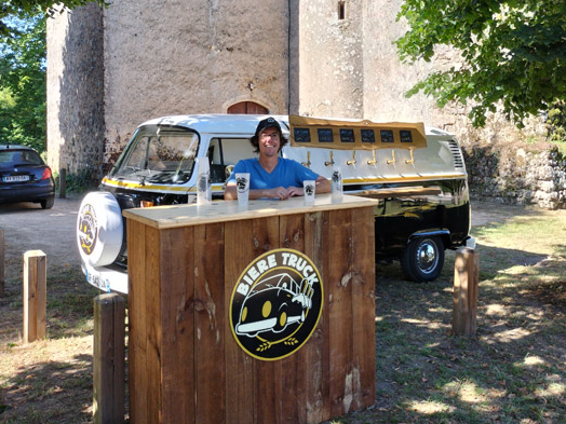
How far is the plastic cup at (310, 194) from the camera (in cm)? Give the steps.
Edge pixels: (309, 180), (309, 206)
Physical size ≈ 16.5 cm
Apparent size = 206 - 180 = 26 px
Focal length ≈ 620 px
Distance = focal length * physical size / apparent size = 620 * 16.5 / 26 = 393.5 cm
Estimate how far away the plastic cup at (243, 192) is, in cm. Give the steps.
Edge pixels: (242, 172), (242, 207)
Physical size ≈ 20.6 cm
Apparent size = 207 - 172 = 35 px
Distance = focal length * physical size / apparent size = 620 * 20.6 / 35 = 364.9 cm
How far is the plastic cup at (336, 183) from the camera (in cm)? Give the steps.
Edge pixels: (335, 167), (337, 202)
Physical size ≈ 23.4 cm
Apparent size = sqrt((337 - 335)^2 + (202 - 167)^2) = 35 px
Distance = focal length * physical size / apparent size = 620 * 23.4 / 35 = 414.5 cm
